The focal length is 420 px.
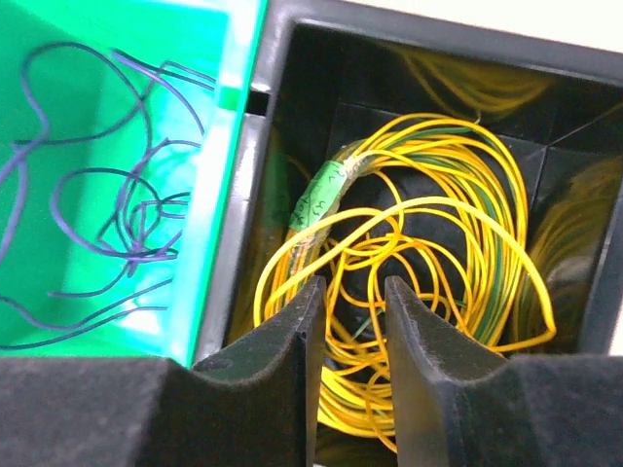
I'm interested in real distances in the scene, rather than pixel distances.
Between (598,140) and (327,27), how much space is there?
0.305ft

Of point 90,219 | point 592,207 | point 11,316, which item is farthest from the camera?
point 90,219

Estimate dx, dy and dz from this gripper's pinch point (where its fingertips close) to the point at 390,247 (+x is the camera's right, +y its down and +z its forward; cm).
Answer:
(1.9, -1.1, 3.4)

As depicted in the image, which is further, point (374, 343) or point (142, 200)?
point (142, 200)

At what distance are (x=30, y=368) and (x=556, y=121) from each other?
164 mm

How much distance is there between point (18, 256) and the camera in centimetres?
20.3

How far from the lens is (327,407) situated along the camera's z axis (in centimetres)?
17.4

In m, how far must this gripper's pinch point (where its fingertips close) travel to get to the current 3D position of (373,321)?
0.048

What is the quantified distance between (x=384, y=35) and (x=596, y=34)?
0.409ft

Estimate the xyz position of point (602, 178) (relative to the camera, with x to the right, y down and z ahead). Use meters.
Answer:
(0.088, -0.017, 0.119)

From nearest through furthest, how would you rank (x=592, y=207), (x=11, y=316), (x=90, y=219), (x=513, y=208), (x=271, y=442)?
1. (x=271, y=442)
2. (x=592, y=207)
3. (x=513, y=208)
4. (x=11, y=316)
5. (x=90, y=219)

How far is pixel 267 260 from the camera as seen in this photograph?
0.150 meters

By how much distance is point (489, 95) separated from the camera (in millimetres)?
141

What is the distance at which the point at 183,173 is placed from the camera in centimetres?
21.8

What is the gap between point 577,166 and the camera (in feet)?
0.460

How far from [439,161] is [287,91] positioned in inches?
3.02

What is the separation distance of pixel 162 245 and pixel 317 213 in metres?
0.100

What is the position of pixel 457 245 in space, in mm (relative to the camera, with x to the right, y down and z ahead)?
(67, 6, 188)

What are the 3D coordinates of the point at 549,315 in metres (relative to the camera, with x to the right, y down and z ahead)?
(0.078, 0.027, 0.130)

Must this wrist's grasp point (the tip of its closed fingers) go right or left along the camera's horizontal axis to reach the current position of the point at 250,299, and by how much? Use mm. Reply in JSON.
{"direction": "left", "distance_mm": 35}

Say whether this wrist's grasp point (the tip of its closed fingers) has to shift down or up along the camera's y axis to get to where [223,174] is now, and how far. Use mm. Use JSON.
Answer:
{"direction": "up", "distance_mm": 36}

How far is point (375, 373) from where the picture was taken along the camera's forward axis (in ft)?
0.604

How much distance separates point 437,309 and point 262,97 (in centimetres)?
12.0

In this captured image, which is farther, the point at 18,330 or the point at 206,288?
the point at 18,330

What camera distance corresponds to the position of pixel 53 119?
0.203 metres

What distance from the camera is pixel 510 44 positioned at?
0.114m
